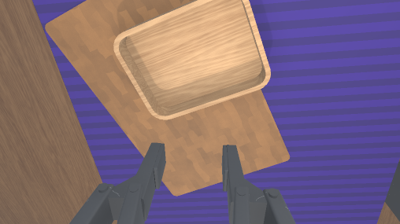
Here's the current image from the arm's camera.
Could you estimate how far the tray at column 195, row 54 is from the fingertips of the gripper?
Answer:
Approximately 19.9 cm
